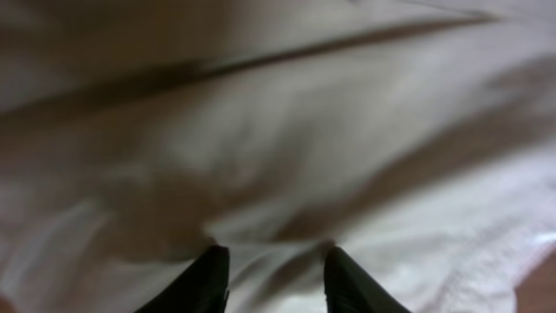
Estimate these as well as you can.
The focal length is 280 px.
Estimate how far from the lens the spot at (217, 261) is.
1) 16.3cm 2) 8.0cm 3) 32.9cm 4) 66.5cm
2
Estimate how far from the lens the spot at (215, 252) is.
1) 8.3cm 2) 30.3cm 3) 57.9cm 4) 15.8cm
1
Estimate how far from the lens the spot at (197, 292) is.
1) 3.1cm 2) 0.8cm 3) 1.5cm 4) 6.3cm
4
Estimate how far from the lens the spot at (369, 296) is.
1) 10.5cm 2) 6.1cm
2
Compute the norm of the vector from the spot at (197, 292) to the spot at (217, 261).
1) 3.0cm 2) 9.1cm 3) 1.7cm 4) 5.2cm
3
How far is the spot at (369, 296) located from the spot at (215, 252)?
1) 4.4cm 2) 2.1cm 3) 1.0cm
1
